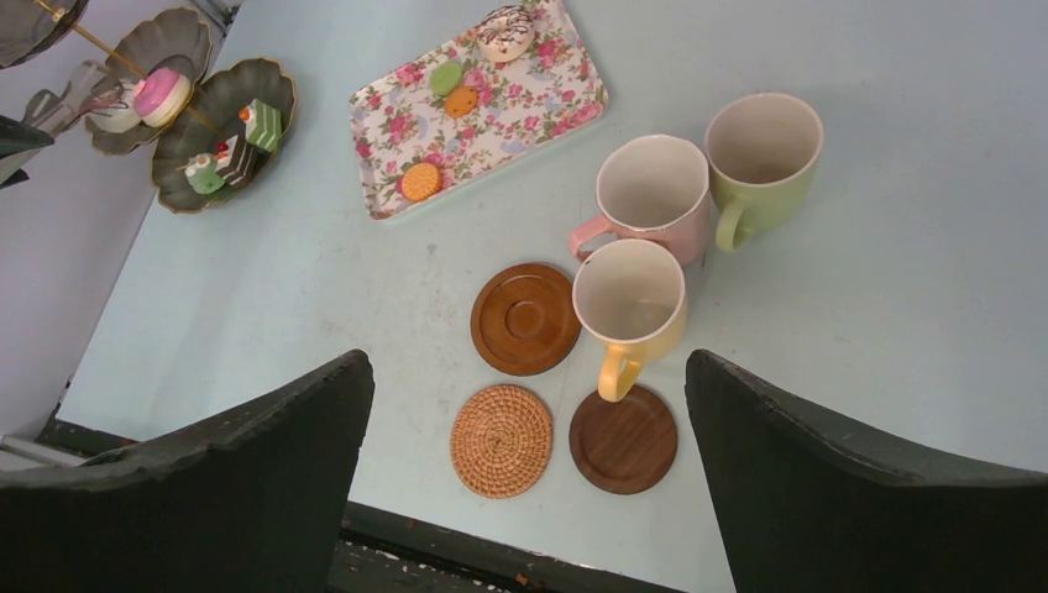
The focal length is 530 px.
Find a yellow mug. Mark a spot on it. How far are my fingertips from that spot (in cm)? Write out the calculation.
Where the fingertips would meet: pixel (526, 361), depth ≈ 14.9 cm
Yellow mug: pixel (630, 297), depth ≈ 44.4 cm
Forward = object depth - fingertip depth = 44.4 - 14.9 = 29.5 cm
Right of the fingertips ≈ 8.6 cm
Down from the fingertips ≈ -1.8 cm
Straight-line distance = √(forward² + right² + down²) = √(29.5² + 8.6² + (-1.8)²) = 30.8 cm
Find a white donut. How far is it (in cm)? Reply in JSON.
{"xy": [504, 31], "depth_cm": 60.8}
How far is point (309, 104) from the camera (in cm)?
73.4
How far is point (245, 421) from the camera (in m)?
0.09
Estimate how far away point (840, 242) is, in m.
0.44
